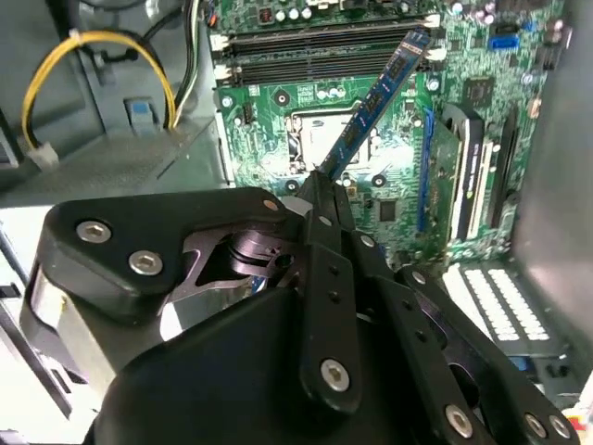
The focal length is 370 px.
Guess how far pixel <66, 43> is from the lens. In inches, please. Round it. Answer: 8 in
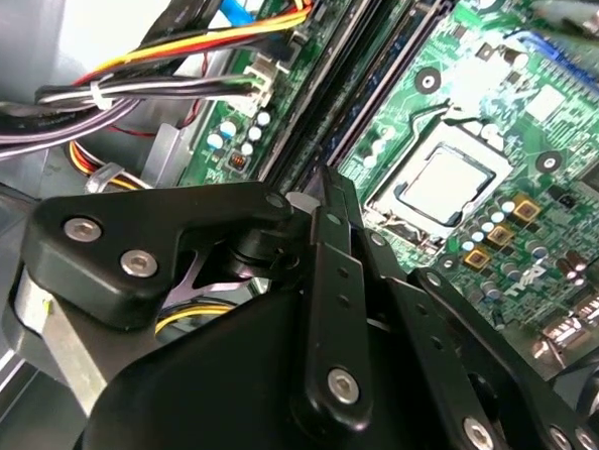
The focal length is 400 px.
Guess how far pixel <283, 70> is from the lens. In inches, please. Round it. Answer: 7 in
